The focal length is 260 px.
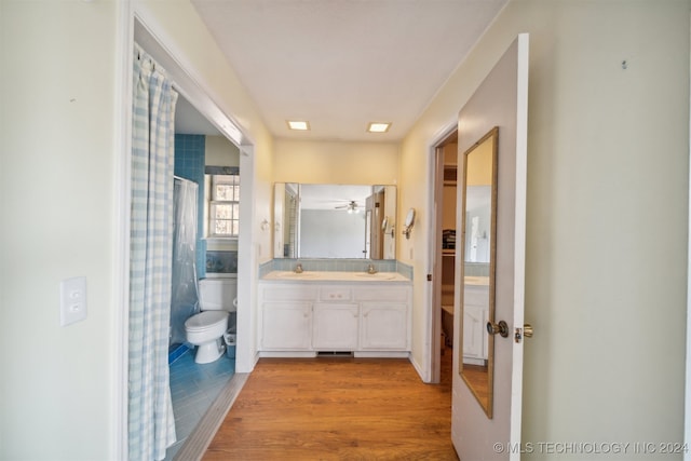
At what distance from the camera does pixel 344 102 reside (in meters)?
2.32

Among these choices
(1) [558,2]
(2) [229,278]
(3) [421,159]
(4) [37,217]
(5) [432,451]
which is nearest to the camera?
(4) [37,217]

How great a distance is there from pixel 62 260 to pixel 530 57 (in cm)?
183

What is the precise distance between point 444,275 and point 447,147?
5.44 feet

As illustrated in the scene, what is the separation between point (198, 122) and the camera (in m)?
2.85

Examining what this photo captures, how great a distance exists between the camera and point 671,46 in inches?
28.2

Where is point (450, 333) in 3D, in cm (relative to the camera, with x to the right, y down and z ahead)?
(124, 121, 311)

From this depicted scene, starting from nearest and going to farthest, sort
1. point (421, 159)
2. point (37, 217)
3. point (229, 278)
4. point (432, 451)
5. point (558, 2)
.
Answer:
1. point (37, 217)
2. point (558, 2)
3. point (432, 451)
4. point (421, 159)
5. point (229, 278)

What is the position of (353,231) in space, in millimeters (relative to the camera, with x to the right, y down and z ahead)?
(103, 14, 3330)

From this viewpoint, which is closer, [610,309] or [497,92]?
[610,309]

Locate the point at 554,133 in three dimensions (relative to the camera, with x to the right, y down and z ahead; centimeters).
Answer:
(78, -36, 98)

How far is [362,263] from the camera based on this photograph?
10.9ft

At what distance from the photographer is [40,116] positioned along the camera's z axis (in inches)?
27.1

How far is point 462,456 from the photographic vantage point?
1.44 m

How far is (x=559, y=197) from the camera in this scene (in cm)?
96

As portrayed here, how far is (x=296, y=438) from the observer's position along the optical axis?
167 centimetres

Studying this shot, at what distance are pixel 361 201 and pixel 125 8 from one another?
8.65 ft

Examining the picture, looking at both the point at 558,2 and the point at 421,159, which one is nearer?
the point at 558,2

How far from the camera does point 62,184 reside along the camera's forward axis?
2.44 ft

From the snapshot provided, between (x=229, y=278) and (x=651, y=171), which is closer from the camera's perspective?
(x=651, y=171)

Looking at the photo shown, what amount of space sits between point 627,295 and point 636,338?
0.40 ft

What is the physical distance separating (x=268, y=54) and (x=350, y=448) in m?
2.55

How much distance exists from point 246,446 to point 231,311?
1.63 m
